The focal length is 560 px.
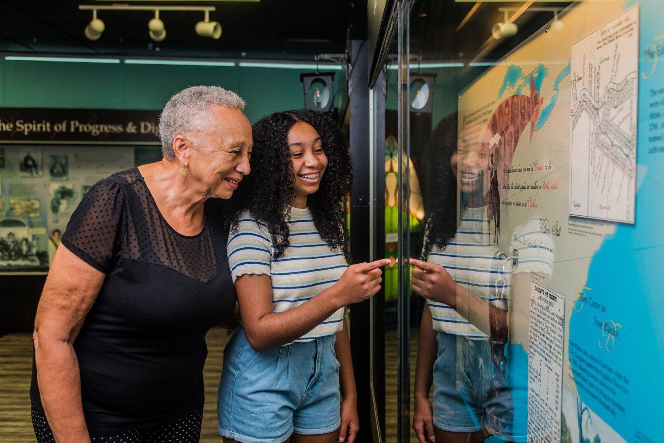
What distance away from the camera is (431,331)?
119cm

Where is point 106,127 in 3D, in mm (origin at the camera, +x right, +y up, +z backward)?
(-2482, 1038, -6227)

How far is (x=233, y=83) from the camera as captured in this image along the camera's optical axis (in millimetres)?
8107

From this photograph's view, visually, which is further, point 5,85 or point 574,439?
point 5,85

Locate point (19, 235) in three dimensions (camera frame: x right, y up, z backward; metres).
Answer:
(-3.63, -0.17, -6.57)

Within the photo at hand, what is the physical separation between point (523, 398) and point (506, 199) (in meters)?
0.26

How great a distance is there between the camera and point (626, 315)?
42cm

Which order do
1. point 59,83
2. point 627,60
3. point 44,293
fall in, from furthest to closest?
1. point 59,83
2. point 44,293
3. point 627,60

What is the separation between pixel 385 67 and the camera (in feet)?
6.25

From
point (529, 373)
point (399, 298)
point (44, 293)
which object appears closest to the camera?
point (529, 373)

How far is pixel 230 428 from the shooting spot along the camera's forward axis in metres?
1.52

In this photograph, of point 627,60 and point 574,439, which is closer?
point 627,60

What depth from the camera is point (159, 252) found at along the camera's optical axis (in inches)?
53.3

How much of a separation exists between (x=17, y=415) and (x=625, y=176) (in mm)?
4587

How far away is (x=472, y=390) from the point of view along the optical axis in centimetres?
94

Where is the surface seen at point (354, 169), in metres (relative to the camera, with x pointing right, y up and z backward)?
(0.11, 0.24, -2.64)

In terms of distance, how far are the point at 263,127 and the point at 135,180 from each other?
16.8 inches

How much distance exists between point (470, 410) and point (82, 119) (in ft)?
20.3

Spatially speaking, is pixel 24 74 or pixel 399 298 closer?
pixel 399 298

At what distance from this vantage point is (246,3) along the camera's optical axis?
5731 millimetres

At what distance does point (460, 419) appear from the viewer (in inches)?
40.0

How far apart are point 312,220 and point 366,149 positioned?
1051mm

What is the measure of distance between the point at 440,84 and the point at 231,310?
0.81 meters
